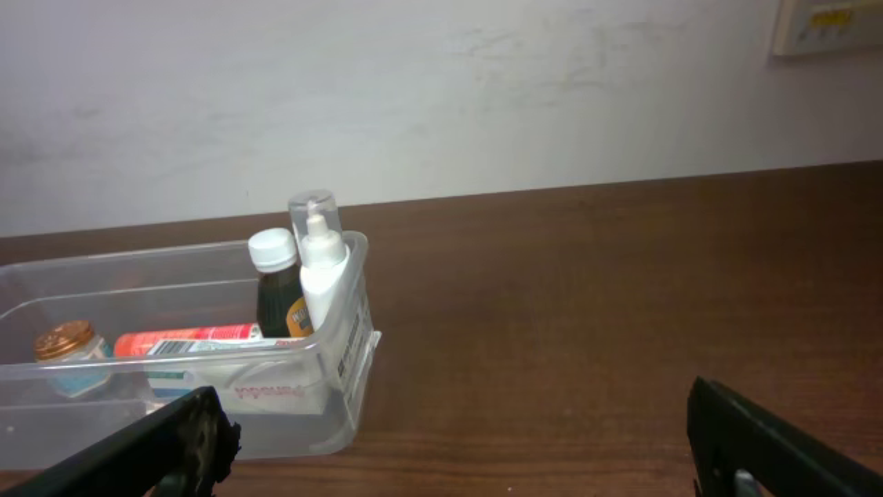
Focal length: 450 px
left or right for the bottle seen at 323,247 Left.
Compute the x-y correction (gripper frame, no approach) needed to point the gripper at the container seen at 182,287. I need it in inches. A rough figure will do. 8 in to the left, 4 in down.
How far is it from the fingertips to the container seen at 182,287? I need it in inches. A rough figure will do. 14 in.
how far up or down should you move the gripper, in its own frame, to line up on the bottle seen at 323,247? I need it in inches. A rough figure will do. 2 in down.
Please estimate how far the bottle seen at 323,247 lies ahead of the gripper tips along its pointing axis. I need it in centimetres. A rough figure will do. 20 cm.
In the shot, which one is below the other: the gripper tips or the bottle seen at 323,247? The gripper tips.
